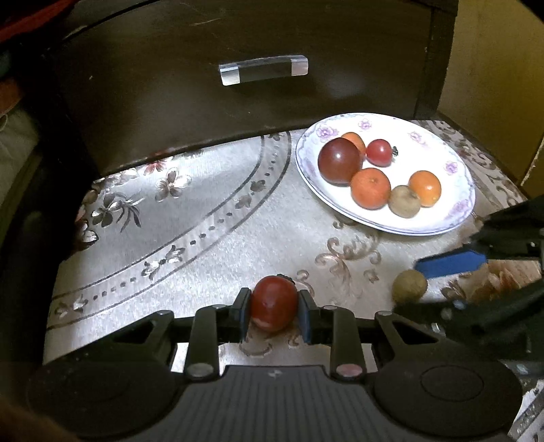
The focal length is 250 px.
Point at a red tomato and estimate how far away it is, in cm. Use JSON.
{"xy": [274, 308], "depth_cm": 13.9}
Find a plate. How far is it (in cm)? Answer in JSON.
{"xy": [422, 150], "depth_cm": 24.0}
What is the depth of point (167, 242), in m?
0.208
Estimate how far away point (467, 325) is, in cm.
9.0
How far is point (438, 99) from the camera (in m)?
0.277
